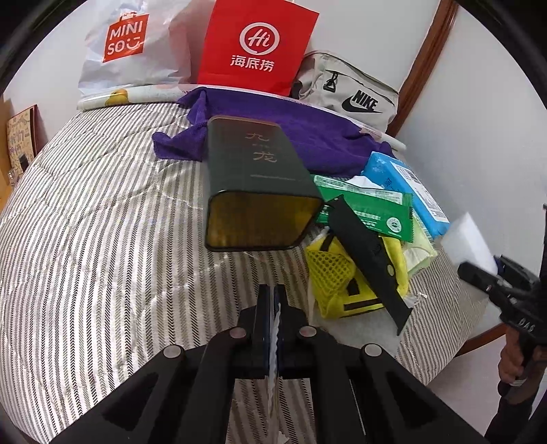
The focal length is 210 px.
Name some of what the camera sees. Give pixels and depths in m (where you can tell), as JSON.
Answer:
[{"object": "striped quilted bed", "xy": [102, 239], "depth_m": 0.133}, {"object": "thin white sheet", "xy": [274, 341]}]

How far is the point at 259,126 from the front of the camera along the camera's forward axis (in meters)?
0.181

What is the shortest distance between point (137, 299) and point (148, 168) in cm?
14.8

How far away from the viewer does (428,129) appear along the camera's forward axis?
1.740 feet

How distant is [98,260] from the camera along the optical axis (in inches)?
4.81

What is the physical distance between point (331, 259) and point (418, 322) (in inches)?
5.73

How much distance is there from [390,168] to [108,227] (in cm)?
33.5

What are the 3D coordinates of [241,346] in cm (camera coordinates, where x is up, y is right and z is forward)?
(-4.3, -1.1, 7.3)

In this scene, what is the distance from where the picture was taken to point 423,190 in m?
0.243

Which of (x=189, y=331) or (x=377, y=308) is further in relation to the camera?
(x=377, y=308)

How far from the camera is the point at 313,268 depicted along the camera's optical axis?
0.153 meters

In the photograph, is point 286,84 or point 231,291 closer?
point 231,291

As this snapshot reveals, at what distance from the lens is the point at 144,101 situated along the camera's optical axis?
0.935ft

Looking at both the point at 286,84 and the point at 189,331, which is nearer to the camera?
the point at 189,331

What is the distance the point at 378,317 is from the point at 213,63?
527 millimetres

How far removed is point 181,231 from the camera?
0.533ft

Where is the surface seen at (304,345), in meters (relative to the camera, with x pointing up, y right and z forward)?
(-0.042, 0.014, 0.074)

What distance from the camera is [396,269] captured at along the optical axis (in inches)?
6.60
